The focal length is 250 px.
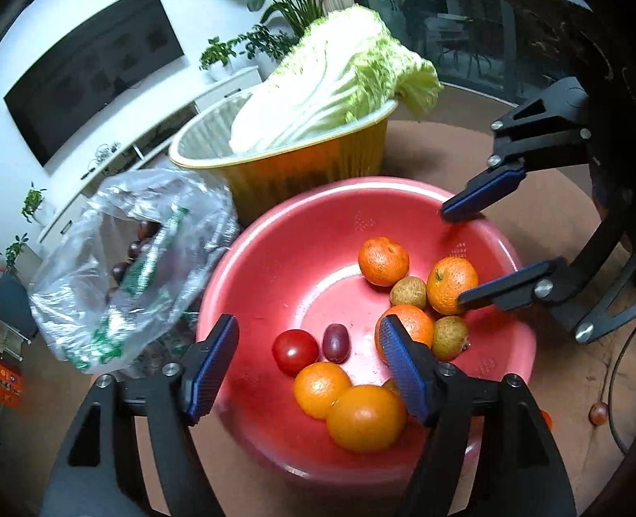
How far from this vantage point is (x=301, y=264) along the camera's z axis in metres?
0.19

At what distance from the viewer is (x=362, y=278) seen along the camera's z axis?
0.635 ft

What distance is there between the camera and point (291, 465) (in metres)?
0.08

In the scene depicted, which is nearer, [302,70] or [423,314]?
[423,314]

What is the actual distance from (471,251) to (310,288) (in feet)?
0.40

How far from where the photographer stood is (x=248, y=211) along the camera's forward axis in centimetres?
22.3

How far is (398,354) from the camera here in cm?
9.4

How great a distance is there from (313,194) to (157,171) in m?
0.14

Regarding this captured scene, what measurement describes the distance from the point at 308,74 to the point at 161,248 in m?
0.18

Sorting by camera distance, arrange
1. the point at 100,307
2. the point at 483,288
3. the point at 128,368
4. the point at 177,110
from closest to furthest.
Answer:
1. the point at 483,288
2. the point at 128,368
3. the point at 100,307
4. the point at 177,110

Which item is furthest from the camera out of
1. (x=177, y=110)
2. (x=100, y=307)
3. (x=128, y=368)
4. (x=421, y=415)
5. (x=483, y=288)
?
(x=177, y=110)

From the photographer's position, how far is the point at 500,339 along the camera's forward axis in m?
0.10

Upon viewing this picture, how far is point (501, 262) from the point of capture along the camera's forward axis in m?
0.12

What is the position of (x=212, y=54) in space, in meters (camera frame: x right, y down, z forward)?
(-0.698, -1.387, 1.164)

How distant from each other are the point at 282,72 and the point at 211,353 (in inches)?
9.11

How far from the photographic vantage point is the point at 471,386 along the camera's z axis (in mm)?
63

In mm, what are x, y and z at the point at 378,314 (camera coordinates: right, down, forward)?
(44, 40, 175)

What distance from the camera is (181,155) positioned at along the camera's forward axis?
0.20 m

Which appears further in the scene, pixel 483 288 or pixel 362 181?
pixel 362 181

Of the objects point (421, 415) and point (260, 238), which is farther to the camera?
point (260, 238)

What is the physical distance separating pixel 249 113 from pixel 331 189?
0.400 feet

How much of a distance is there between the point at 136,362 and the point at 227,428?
94 millimetres

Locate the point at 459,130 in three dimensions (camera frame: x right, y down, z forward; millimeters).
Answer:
(217, -191, 300)
